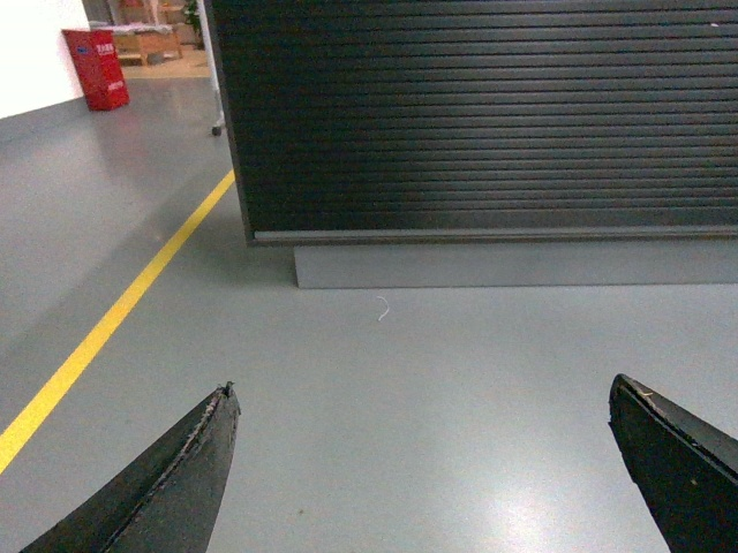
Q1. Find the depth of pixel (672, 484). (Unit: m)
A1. The camera is 0.081 meters from pixel (672, 484).

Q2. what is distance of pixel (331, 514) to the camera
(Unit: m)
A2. About 0.683 meters.

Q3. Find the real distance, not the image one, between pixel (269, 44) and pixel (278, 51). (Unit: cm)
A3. My estimate is 2.0 centimeters.

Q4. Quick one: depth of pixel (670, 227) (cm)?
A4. Maybe 104.6 centimeters.

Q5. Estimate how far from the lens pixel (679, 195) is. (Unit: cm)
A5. Maybe 100.7 centimeters.

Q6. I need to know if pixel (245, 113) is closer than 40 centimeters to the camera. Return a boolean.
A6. False

